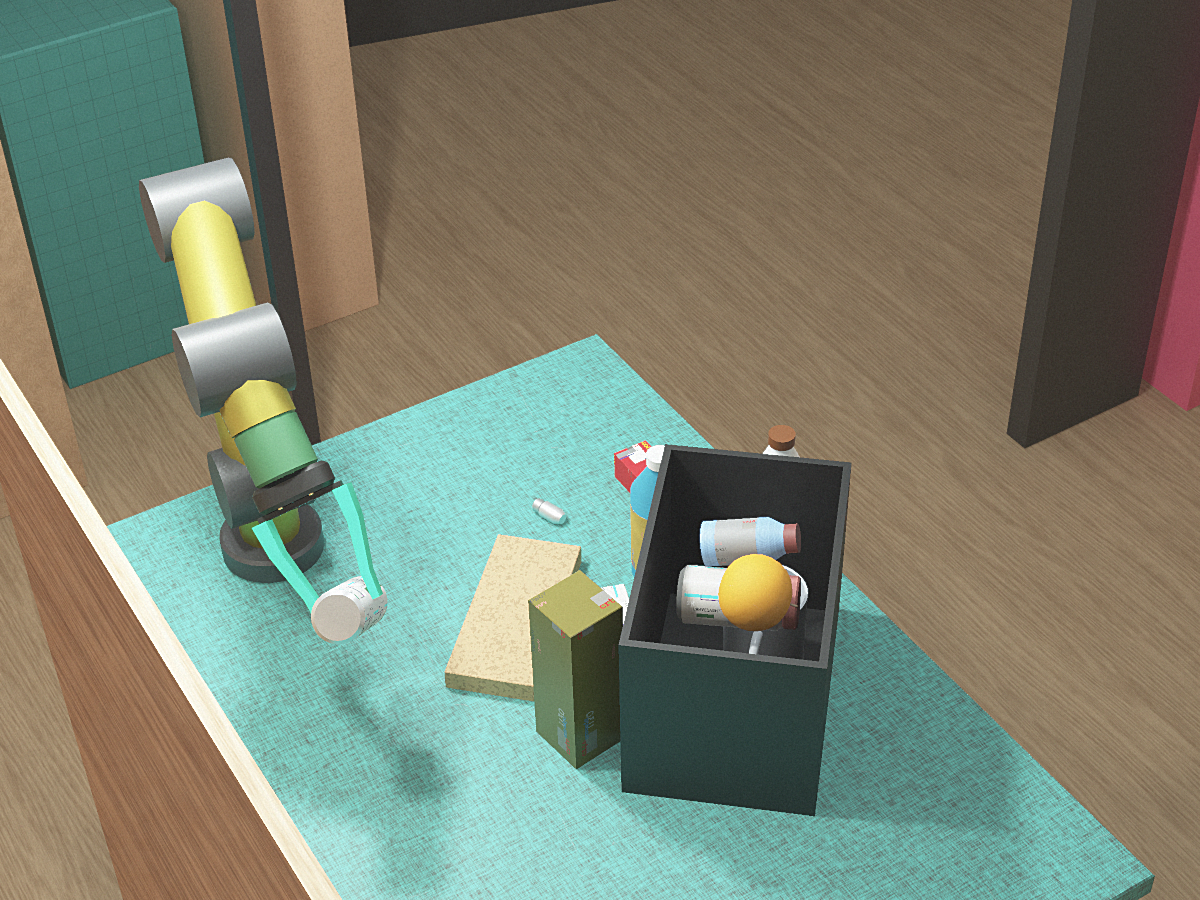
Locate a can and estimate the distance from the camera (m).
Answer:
(347, 611), 1.887 m

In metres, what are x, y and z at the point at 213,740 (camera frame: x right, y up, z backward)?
(-0.323, -0.243, -1.639)

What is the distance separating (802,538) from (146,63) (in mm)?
1977

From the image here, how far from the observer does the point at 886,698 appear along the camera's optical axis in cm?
212.0

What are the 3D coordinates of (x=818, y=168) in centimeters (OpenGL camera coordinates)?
(50.0, 64.4, -449.4)

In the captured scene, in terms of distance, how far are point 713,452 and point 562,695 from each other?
310 mm

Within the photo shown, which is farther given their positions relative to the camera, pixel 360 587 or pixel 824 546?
pixel 824 546

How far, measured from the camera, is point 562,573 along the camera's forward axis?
223.9cm

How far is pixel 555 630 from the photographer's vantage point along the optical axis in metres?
1.944

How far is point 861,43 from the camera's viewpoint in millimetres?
4924

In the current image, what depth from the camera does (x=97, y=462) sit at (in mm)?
3763

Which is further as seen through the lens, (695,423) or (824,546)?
(695,423)

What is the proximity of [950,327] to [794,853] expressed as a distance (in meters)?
2.230

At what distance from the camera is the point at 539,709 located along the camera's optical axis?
2.061 meters

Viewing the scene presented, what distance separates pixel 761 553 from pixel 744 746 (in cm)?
20.1

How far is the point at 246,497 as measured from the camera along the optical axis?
7.197 feet

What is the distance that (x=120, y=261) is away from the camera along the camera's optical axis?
3.825m

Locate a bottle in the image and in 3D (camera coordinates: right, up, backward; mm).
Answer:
[747,539], at (152, -92, -2018)
